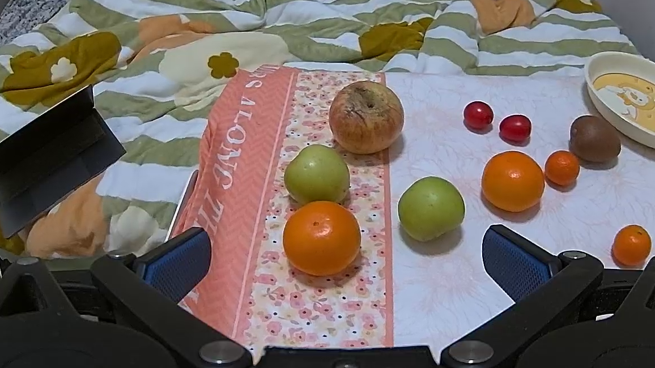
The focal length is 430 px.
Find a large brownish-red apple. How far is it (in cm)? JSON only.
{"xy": [365, 111], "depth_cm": 38.6}
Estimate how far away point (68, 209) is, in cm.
61.7
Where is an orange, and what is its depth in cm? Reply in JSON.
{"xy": [320, 239], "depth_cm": 29.7}
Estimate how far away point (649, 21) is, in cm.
104.3
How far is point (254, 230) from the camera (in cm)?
35.2
